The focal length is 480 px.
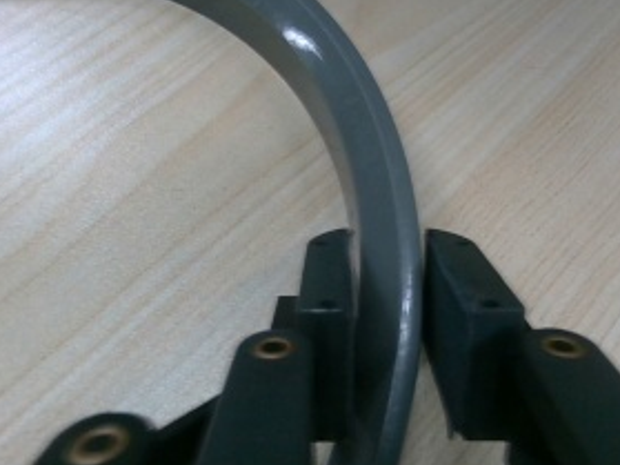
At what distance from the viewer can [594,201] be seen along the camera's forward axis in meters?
0.12

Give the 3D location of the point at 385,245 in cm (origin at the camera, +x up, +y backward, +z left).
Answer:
(-0.3, -9.3, -1.5)

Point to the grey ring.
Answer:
[370, 174]

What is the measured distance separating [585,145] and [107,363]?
137 mm

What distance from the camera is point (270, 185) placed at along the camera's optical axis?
131 millimetres

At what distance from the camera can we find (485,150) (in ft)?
0.44

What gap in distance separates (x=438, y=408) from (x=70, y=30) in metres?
0.16

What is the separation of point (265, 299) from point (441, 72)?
8.8cm

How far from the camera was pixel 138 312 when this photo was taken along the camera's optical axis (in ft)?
0.39

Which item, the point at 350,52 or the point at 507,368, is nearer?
the point at 507,368

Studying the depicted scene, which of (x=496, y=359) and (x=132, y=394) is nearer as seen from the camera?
(x=496, y=359)

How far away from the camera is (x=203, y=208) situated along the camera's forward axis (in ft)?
0.42

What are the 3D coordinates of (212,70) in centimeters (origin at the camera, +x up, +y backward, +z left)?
(4.9, -15.1, 2.9)

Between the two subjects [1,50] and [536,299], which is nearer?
[536,299]

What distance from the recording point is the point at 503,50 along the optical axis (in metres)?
0.15

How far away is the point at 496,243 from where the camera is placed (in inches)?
4.72

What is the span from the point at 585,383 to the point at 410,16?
135 millimetres

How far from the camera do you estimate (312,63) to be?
11.7cm
